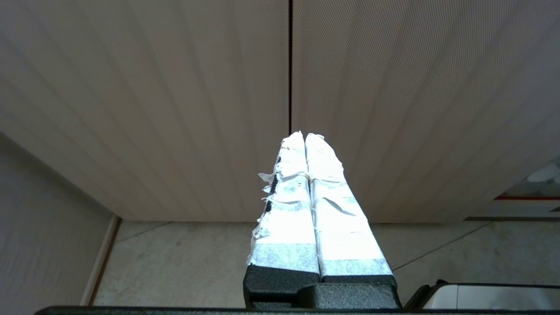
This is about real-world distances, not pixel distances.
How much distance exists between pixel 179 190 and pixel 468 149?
1.637 feet

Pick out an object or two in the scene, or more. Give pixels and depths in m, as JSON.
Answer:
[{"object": "closed ribbed doors", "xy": [175, 87], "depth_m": 0.320}]

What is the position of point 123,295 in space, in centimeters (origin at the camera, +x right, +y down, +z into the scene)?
(-37.6, 31.6, 67.1)

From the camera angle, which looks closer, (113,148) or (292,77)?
(292,77)

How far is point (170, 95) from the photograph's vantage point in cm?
33.0

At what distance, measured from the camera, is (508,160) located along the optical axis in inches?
17.53

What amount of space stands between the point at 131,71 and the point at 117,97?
2.09 inches

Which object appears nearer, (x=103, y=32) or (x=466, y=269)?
(x=103, y=32)

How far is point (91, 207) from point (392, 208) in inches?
27.27

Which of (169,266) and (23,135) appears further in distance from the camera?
(169,266)

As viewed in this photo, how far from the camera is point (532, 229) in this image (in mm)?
737

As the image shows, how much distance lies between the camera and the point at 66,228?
59.4cm

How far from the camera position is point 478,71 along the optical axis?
293 mm

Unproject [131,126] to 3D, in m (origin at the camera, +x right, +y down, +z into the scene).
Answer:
(-0.203, -0.049, 0.383)

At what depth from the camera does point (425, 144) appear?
40.9 centimetres

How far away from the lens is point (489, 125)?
370 millimetres

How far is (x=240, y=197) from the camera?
1.890 ft

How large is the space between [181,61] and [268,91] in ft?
0.32
